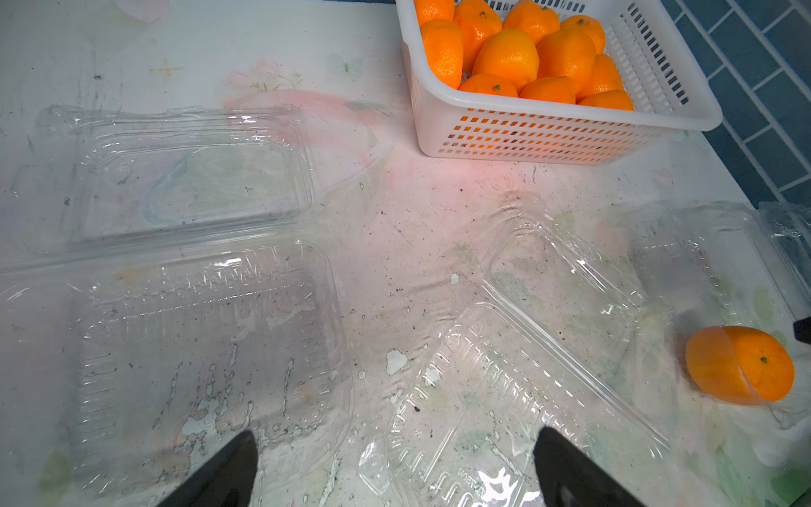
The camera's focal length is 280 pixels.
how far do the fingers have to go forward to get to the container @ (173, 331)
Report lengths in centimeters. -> 11.9 cm
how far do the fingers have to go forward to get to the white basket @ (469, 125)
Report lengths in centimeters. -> 23.8 cm
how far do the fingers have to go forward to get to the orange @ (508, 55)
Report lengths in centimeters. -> 30.8 cm
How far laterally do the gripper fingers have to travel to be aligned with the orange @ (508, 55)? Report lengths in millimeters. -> Right: 121 mm
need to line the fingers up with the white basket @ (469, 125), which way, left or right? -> Right
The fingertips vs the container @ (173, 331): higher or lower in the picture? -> Lower
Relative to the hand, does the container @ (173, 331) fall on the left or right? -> Left
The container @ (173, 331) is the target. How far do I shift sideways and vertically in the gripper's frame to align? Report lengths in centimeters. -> Left: 17.7 cm and down: 5.5 cm
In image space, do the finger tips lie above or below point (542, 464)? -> Above
